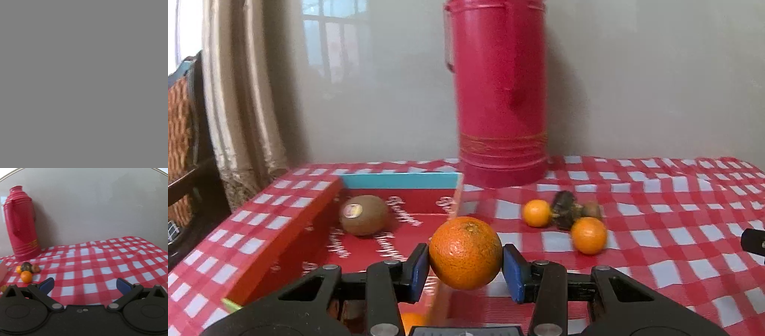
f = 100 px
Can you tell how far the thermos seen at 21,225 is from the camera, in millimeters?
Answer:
331
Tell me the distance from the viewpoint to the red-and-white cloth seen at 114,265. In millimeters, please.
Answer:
298
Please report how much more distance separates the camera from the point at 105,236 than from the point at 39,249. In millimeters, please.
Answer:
84
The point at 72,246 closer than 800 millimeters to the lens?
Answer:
Yes
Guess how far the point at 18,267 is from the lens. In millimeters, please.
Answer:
290
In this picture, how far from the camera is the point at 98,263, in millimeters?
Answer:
317
